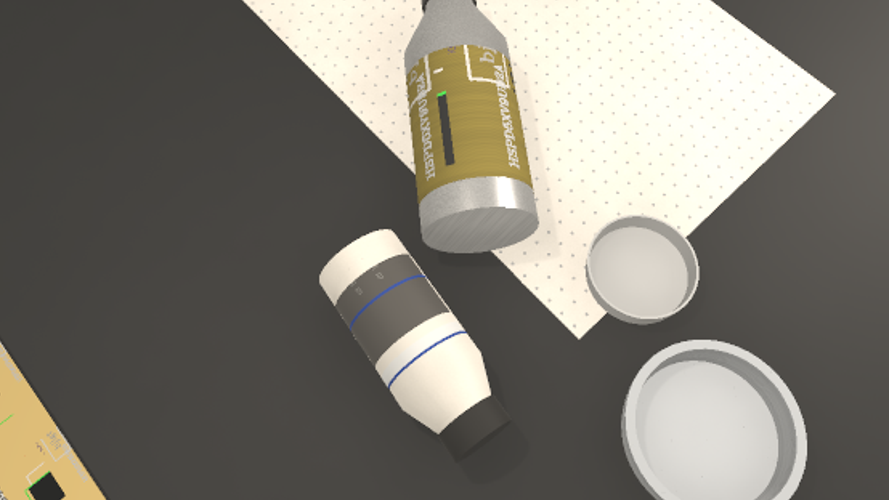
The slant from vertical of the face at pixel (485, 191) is 86 deg.
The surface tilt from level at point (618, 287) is 0 deg.
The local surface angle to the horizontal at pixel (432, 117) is 39 deg.
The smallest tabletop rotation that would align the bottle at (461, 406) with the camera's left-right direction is 55 deg.
